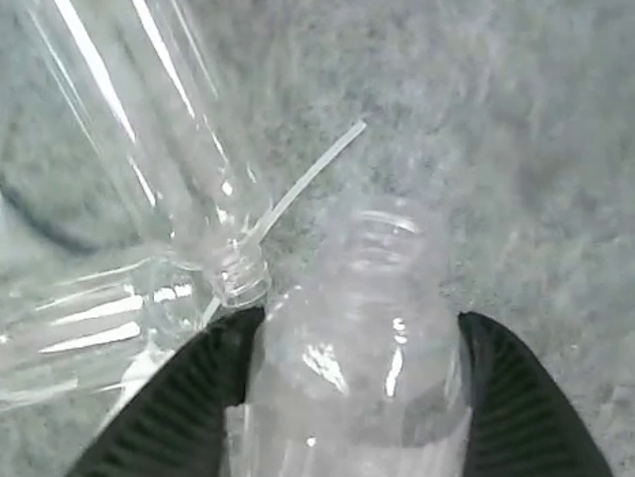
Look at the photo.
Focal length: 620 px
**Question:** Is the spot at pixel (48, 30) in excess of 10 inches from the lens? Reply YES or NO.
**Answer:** NO

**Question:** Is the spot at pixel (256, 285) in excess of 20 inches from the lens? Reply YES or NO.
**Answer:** NO

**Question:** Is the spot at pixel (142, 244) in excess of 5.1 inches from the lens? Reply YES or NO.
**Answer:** YES

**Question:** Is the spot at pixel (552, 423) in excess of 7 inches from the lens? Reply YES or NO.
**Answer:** NO

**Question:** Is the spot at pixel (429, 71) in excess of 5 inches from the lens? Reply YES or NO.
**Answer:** YES

